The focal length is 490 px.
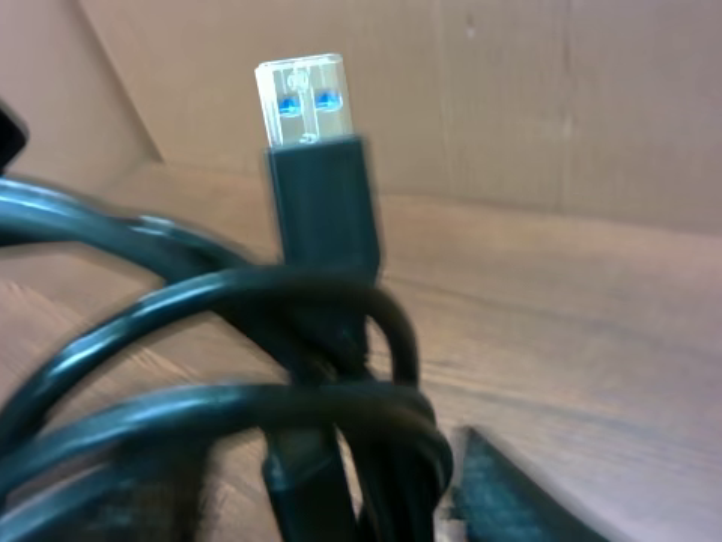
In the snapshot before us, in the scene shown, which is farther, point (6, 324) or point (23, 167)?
point (23, 167)

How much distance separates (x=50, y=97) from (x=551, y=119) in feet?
2.88

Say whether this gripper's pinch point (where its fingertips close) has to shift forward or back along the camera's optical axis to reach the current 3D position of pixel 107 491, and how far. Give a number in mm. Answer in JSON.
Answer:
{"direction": "back", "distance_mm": 32}

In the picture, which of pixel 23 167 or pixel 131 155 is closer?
pixel 23 167

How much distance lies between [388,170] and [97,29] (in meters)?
0.62

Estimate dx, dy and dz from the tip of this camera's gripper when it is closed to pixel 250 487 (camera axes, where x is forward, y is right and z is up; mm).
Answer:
(349, -97, -164)

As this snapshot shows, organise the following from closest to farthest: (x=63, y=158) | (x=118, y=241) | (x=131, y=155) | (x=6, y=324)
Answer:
(x=118, y=241), (x=6, y=324), (x=63, y=158), (x=131, y=155)

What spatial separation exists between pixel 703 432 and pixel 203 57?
796 millimetres

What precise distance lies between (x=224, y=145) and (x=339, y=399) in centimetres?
89.2

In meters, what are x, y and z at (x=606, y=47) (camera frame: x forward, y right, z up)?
(0.473, 0.235, 0.214)

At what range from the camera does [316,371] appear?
0.258 feet

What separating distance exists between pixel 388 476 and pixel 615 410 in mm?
401

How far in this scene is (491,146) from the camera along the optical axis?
0.61m

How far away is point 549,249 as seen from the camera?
574 millimetres

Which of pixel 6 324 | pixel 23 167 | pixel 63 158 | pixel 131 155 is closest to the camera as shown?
pixel 6 324

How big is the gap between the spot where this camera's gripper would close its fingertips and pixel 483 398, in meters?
0.39

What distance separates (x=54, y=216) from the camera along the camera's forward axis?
5.6cm

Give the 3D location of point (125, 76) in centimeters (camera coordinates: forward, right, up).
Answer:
(91.6, -45.5, 37.7)

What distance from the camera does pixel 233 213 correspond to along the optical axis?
0.81 meters

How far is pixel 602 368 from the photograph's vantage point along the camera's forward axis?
1.473ft

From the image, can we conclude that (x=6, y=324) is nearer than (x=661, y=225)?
No

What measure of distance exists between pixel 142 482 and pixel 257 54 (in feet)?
2.42

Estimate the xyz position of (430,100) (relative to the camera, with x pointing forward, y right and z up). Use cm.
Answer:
(60.9, 8.6, 21.2)

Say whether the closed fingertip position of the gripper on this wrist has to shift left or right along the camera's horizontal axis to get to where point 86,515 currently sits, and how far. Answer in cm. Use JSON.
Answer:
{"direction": "left", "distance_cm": 2.9}

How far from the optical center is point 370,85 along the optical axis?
2.094ft

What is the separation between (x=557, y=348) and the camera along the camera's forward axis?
0.48 meters

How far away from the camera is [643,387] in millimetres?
427
